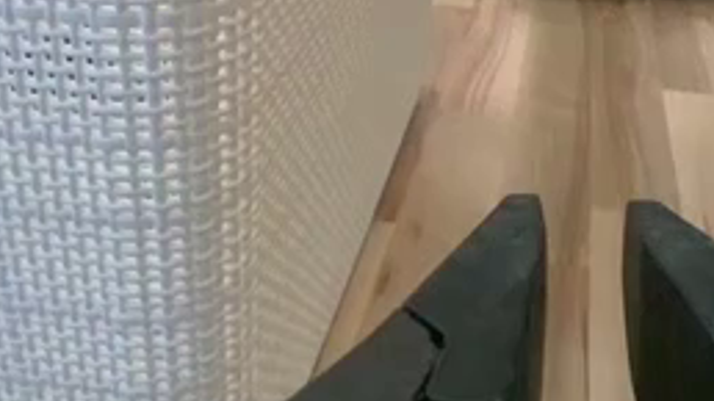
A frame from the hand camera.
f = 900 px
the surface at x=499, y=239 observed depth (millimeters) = 93
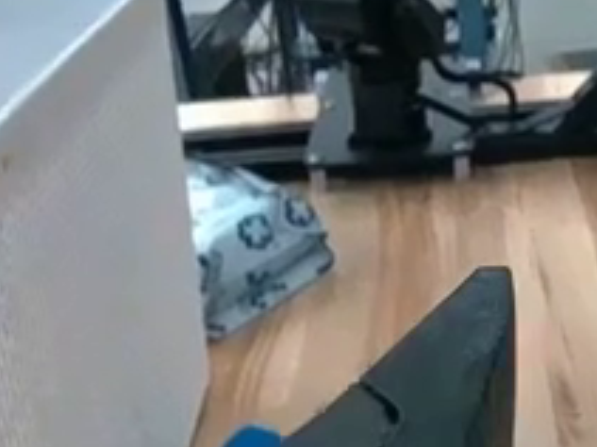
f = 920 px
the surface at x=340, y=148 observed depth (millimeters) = 724
